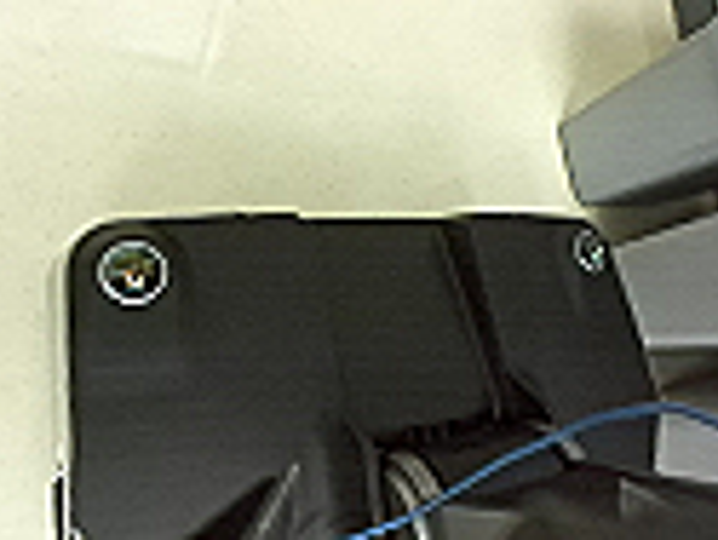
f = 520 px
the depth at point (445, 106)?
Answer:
I'd say 101.6 cm.
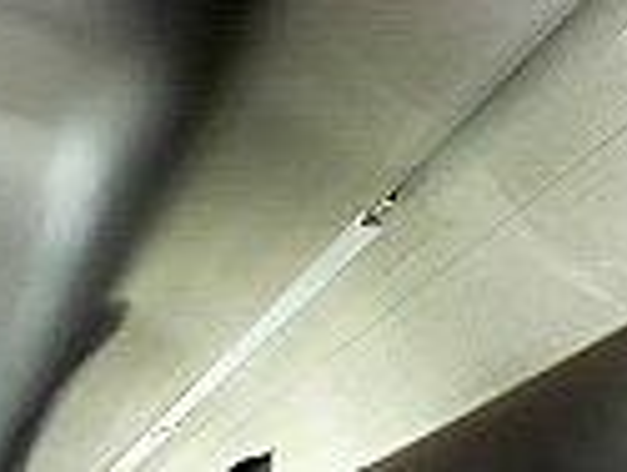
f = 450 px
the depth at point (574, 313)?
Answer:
I'd say 67.2 cm.
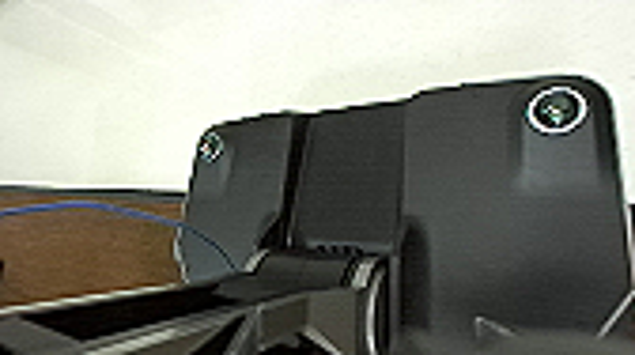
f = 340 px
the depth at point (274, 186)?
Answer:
I'd say 56.6 cm.
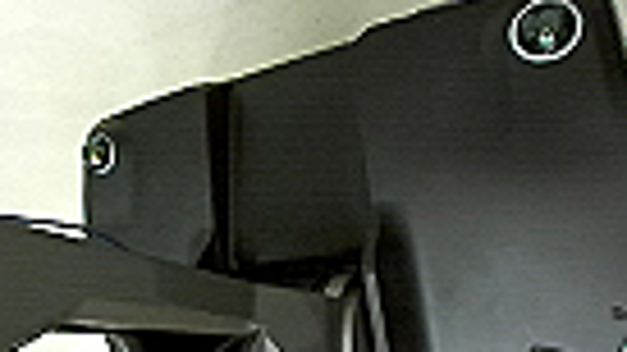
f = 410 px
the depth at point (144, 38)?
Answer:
I'd say 89.9 cm.
